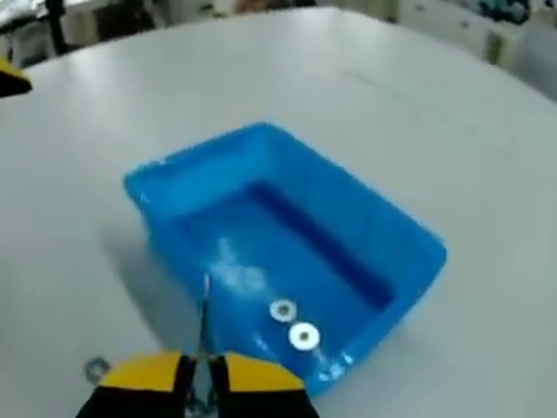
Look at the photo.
Prompt: Estimate how far from the lens the surface at <86, 376> is.
Response: 147 mm

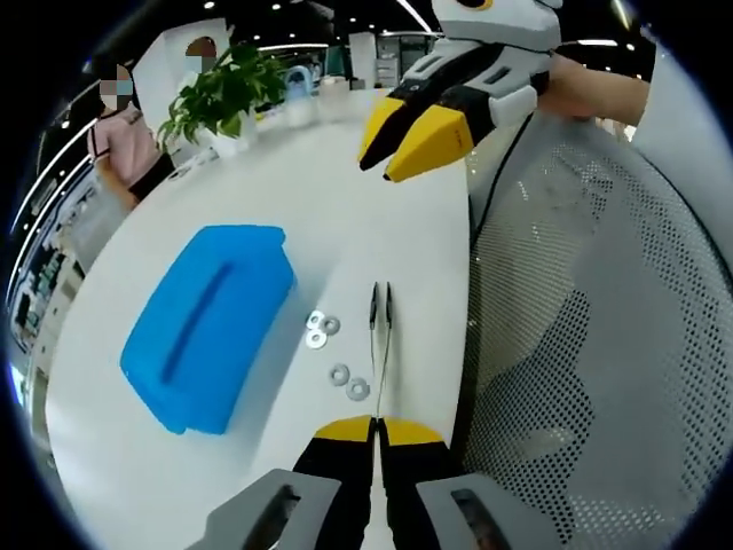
Prompt: Estimate how far from the lens the white table located at <411, 248> is.
Response: 226 mm

